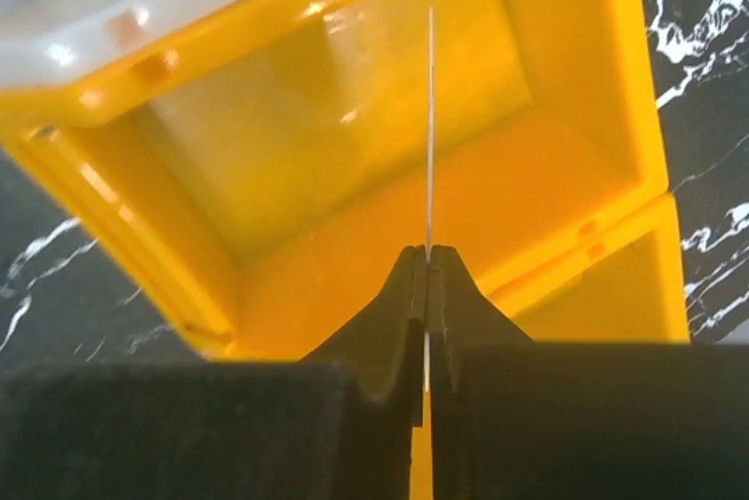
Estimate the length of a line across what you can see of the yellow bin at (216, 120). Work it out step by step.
Real span ≈ 18.3 cm
Edge pixels: (3, 146), (646, 52)
Span in pixels = √((646 - 3)² + (146 - 52)²) = 650 px
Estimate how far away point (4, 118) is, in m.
0.151
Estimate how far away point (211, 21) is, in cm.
13.0
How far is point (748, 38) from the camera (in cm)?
30.0
